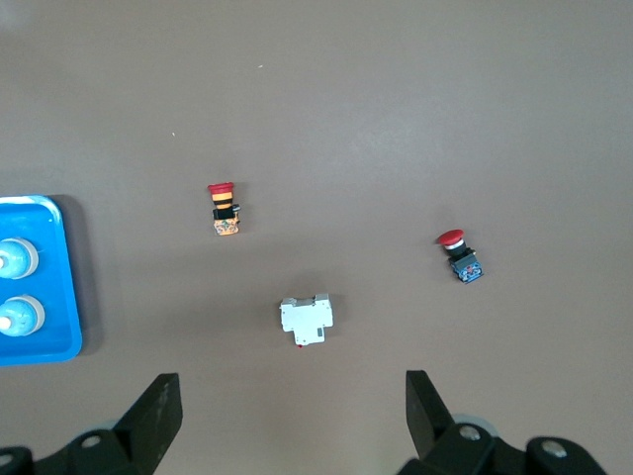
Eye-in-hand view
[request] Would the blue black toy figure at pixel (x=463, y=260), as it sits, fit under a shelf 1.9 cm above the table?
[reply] No
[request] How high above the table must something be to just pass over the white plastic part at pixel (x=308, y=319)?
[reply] About 3.4 cm
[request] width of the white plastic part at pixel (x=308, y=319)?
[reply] About 7.7 cm
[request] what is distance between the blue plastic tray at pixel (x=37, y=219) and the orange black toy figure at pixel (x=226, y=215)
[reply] About 30.8 cm
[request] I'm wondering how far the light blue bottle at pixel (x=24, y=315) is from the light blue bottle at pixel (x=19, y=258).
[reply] About 8.8 cm
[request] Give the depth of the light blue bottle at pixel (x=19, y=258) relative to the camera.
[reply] About 57.8 cm
